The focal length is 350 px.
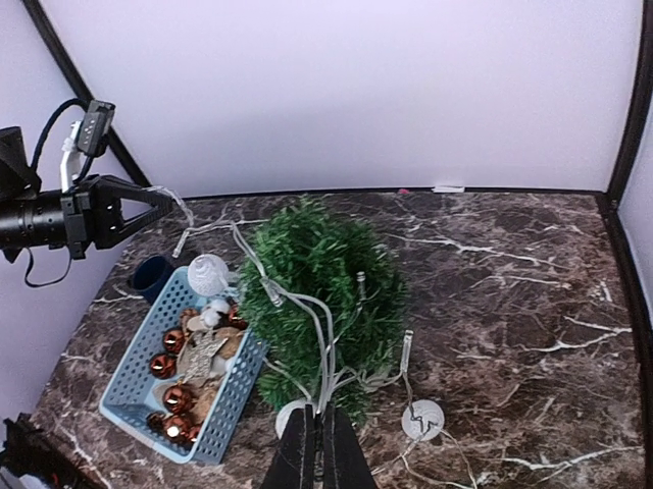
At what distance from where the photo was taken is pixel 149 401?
51.0cm

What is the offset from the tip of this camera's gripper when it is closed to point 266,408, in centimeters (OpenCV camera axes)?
(-7.3, 18.4, 37.2)

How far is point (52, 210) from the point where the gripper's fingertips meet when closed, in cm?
32.0

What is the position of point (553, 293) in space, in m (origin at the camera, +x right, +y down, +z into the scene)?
(0.359, 0.074, 0.444)

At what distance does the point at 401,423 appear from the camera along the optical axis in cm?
39.9

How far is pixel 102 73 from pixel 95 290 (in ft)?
1.847

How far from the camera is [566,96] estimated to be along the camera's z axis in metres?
0.455

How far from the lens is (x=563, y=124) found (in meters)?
0.495

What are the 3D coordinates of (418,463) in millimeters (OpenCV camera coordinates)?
(124, 266, 358)

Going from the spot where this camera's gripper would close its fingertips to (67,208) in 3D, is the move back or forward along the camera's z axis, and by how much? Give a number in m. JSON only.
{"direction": "forward", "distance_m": 0.160}

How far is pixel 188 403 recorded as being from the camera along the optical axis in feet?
1.542

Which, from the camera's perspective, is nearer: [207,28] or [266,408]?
[266,408]

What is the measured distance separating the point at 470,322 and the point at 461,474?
215mm

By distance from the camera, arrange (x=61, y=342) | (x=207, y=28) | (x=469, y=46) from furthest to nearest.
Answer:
(x=61, y=342), (x=207, y=28), (x=469, y=46)

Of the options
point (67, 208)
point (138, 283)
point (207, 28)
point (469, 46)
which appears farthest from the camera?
point (138, 283)

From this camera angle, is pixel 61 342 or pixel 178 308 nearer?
pixel 178 308

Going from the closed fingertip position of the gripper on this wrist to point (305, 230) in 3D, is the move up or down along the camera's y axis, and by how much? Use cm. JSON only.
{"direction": "up", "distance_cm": 6.4}

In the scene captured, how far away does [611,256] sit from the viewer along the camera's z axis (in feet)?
1.454

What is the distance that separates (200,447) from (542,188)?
74.5cm

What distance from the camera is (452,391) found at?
407 mm

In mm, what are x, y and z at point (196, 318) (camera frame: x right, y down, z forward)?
(-210, 127, 575)

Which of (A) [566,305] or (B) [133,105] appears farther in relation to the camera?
(B) [133,105]

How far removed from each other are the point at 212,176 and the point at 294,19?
470mm

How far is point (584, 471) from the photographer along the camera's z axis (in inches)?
10.74

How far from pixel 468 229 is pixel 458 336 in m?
0.209

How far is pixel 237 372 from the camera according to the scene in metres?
0.445

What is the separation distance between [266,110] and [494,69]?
0.439m
